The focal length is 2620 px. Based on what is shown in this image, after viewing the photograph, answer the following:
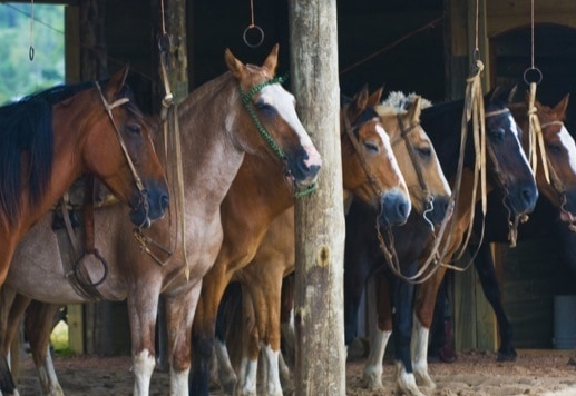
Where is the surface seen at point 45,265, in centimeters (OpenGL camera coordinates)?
(-140, -39, -1517)

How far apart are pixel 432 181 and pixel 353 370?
13.0 feet

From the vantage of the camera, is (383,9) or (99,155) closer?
(99,155)

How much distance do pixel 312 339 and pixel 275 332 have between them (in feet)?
11.6

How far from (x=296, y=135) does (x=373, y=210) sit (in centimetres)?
503

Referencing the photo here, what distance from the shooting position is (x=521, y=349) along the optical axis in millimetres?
25509

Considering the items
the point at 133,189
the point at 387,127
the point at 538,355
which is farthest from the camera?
the point at 538,355

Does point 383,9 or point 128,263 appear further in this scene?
point 383,9

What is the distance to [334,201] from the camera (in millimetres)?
13648

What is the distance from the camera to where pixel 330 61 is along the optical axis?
13.6 meters

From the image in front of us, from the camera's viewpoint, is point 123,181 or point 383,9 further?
point 383,9

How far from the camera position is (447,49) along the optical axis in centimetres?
2499

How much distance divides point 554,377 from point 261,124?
21.7ft

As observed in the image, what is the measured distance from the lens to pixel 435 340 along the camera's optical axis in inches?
939

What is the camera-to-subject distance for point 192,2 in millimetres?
25548

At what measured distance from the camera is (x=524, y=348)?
27118mm

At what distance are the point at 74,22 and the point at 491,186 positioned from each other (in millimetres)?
7085

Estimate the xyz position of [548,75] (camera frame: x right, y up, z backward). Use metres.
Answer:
(2.94, 1.39, -29.55)

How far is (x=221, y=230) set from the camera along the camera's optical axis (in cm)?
1522

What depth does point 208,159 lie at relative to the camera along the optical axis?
15220 millimetres

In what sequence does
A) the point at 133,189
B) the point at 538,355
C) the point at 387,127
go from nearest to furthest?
the point at 133,189 < the point at 387,127 < the point at 538,355

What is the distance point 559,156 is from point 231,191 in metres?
4.86

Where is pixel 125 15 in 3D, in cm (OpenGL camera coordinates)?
(-170, 191, -2736)
